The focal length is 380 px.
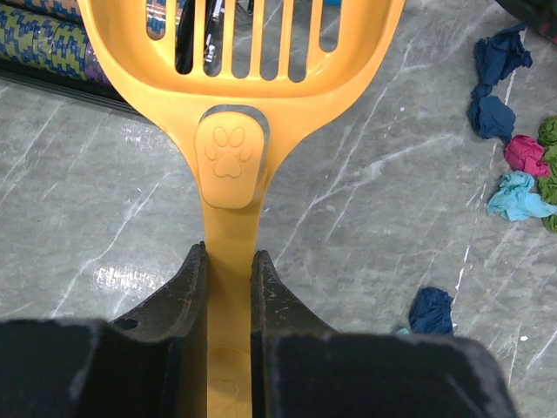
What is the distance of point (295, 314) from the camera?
8.6cm

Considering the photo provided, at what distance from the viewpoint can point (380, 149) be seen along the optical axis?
1.172 ft

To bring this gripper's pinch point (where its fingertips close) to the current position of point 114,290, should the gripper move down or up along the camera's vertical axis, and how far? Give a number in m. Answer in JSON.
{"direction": "down", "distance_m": 0.055}

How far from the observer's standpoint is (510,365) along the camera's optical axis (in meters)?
0.394

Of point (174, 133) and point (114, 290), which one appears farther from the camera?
point (114, 290)

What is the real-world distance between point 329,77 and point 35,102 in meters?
0.286

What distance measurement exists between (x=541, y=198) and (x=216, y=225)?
1.198ft

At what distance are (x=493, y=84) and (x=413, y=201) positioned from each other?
0.129 metres

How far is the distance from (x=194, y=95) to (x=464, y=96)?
329 millimetres

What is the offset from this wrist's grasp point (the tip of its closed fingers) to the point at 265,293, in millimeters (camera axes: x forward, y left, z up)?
(-49, -13, -4)

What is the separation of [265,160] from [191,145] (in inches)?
0.96

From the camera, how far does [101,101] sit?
284 millimetres

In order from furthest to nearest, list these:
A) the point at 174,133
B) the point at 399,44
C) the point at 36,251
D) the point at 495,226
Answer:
the point at 495,226, the point at 399,44, the point at 36,251, the point at 174,133

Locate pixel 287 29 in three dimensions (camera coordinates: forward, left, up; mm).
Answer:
(142, -3, 68)

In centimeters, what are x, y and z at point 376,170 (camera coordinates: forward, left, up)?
(35.8, -9.1, 3.6)

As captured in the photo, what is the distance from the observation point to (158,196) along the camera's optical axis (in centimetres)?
32.7

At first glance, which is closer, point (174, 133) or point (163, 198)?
point (174, 133)

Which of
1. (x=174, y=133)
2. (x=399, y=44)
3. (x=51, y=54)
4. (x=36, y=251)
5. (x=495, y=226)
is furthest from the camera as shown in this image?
(x=495, y=226)

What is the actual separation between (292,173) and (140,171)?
0.446 feet

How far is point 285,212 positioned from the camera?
13.65 inches

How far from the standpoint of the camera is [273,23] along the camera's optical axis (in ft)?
1.076

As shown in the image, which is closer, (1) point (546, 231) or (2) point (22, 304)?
(2) point (22, 304)

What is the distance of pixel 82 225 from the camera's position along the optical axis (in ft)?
1.043

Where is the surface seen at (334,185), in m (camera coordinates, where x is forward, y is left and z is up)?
(0.352, -0.051, 0.022)

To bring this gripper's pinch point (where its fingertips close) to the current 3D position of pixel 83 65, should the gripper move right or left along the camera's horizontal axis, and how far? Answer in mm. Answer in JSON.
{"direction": "left", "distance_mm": 129}

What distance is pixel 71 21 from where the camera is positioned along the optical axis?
27.5 cm

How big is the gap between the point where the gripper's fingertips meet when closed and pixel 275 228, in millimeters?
198
